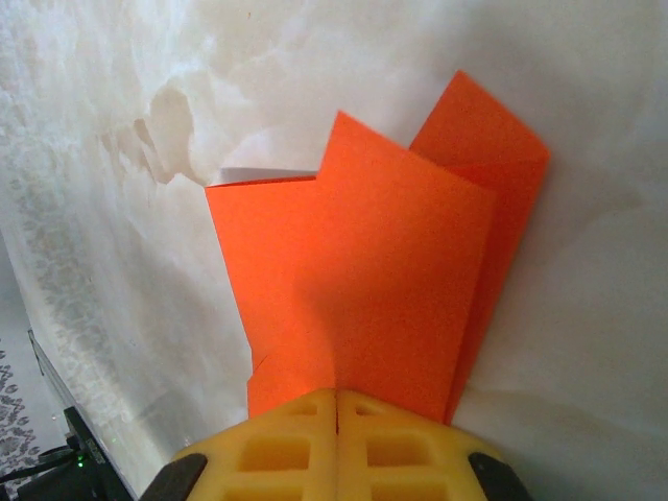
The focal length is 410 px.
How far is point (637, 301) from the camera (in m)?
0.047
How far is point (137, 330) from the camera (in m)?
0.196
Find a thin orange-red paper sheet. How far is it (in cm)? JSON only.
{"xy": [367, 266], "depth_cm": 7.5}
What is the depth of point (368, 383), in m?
0.083
